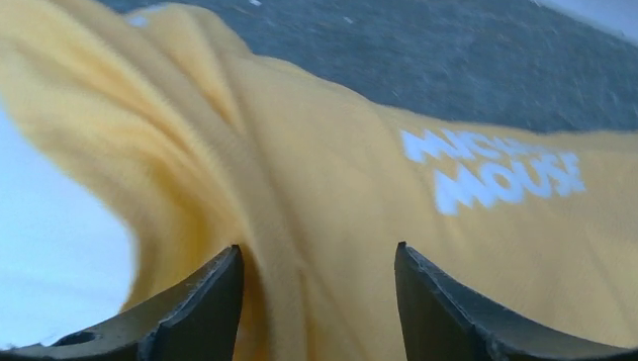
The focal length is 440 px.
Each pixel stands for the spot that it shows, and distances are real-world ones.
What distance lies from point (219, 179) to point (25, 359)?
0.129 m

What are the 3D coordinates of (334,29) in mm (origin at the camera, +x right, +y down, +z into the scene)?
(16, -153, 456)

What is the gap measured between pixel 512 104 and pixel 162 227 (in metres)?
0.385

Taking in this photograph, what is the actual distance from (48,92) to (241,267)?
121mm

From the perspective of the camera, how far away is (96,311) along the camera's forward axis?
199 millimetres

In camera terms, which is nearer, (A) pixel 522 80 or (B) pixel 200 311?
(B) pixel 200 311

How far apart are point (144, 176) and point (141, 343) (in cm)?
12.0

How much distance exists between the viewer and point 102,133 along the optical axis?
0.183 metres

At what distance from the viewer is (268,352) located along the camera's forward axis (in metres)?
0.148

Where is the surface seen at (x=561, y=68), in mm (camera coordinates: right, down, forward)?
(255, -118, 462)

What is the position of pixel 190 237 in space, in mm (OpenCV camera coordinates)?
(-51, 23, 173)

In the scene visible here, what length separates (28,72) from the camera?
19.1cm

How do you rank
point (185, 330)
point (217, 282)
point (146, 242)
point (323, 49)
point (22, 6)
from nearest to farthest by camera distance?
point (185, 330), point (217, 282), point (146, 242), point (22, 6), point (323, 49)

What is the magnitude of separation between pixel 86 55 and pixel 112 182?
5.8 cm

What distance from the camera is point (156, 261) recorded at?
16.9cm

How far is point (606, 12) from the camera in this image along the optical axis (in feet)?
1.599

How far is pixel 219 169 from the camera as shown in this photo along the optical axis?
17.0cm

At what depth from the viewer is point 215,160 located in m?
0.171

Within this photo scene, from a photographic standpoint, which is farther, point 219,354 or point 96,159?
point 96,159

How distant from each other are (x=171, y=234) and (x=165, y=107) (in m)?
0.052

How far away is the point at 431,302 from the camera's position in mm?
99

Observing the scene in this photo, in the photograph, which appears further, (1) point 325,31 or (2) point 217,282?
(1) point 325,31

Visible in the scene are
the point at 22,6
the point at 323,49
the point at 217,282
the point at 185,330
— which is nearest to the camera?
the point at 185,330
